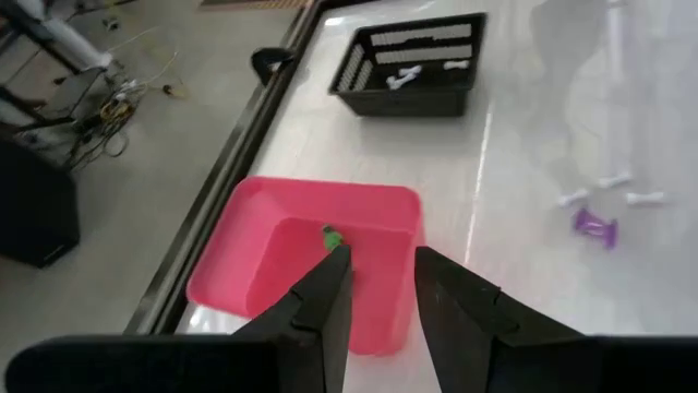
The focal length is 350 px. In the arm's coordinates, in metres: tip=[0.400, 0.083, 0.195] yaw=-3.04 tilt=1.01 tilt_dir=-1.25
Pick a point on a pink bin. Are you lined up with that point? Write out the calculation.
Pink bin: pixel (265, 249)
Where the gripper would land if lowered straight down: (455, 371)
Error right in the picture ≈ -0.174 m
Error up in the picture ≈ 0.126 m
Picture right, in the arm's axes = (cos(yaw), sin(yaw)) = (cos(-3.04), sin(-3.04)) = (-0.995, -0.101)
Picture up, in the arm's axes = (-sin(yaw), cos(yaw)) = (0.101, -0.995)
Move = error right × picture right + error up × picture up = -0.174 × (-0.995, -0.101) + 0.126 × (0.101, -0.995) = (0.186, -0.108) m
New position = tip + move = (0.400, 0.083) + (0.186, -0.108) = (0.586, -0.025) m
Length of the move = √(0.186² + (-0.108)²) = 0.215 m
Lined up (within 0.02 m)? 0.215 ≥ 0.02, so no
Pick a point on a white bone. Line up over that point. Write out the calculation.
White bone: pixel (452, 64)
Where the gripper would land if lowered straight down: (455, 371)
Error right in the picture ≈ 0.052 m
Error up in the picture ≈ 0.317 m
Picture right, in the arm's axes = (cos(yaw), sin(yaw)) = (cos(-3.04), sin(-3.04)) = (-0.995, -0.101)
Picture up, in the arm's axes = (-sin(yaw), cos(yaw)) = (0.101, -0.995)
Move = error right × picture right + error up × picture up = 0.052 × (-0.995, -0.101) + 0.317 × (0.101, -0.995) = (-0.020, -0.321) m
New position = tip + move = (0.400, 0.083) + (-0.020, -0.321) = (0.380, -0.238) m
Length of the move = √((-0.020)² + (-0.321)²) = 0.322 m
Already lined up (within 0.02 m)? 0.322 ≥ 0.02, so no
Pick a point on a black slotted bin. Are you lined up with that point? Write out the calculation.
Black slotted bin: pixel (428, 43)
Where the gripper would land if lowered straight down: (455, 371)
Error right in the picture ≈ 0.032 m, after correcting for the viewing angle (in raw pixels, the point is left of the landing spot)
Error up in the picture ≈ 0.340 m
Picture right, in the arm's axes = (cos(yaw), sin(yaw)) = (cos(-3.04), sin(-3.04)) = (-0.995, -0.101)
Picture up, in the arm's axes = (-sin(yaw), cos(yaw)) = (0.101, -0.995)
Move = error right × picture right + error up × picture up = 0.032 × (-0.995, -0.101) + 0.340 × (0.101, -0.995) = (0.003, -0.342) m
New position = tip + move = (0.400, 0.083) + (0.003, -0.342) = (0.403, -0.259) m
Length of the move = √(0.003² + (-0.342)²) = 0.342 m
Lined up (within 0.02 m)? 0.342 ≥ 0.02, so no
